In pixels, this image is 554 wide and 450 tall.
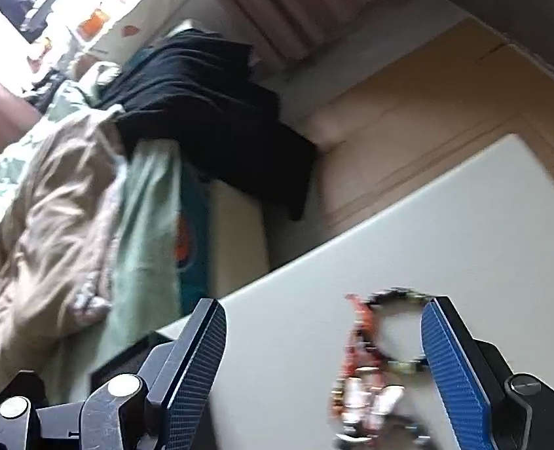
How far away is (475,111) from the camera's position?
0.871m

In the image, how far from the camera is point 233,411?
297mm

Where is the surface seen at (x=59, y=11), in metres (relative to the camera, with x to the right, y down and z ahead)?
(-1.049, -0.963, 1.494)

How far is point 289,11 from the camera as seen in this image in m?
1.368

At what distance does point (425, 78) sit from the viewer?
3.461ft

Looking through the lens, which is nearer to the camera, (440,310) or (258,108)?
(440,310)

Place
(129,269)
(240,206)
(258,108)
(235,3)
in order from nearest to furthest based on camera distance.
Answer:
(129,269) → (240,206) → (258,108) → (235,3)

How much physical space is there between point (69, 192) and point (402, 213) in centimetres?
64.8

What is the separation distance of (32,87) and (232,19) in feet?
4.686

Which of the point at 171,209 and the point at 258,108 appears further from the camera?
the point at 258,108

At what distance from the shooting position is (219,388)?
1.047 ft

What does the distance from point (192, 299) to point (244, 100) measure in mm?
633

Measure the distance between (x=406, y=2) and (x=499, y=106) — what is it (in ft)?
2.583

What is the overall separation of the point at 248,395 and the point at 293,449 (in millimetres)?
63

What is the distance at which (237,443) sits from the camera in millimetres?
276

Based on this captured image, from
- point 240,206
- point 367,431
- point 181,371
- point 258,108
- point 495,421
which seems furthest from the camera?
point 258,108

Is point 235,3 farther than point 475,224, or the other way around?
point 235,3

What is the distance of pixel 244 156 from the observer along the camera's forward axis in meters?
0.950

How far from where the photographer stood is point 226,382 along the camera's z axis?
1.041 feet

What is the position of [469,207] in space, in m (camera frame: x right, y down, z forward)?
(0.133, -0.011, 0.257)

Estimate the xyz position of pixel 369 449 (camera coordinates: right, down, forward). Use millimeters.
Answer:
(53, 138, 215)

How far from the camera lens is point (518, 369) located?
18.3 centimetres

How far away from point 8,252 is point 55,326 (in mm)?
587
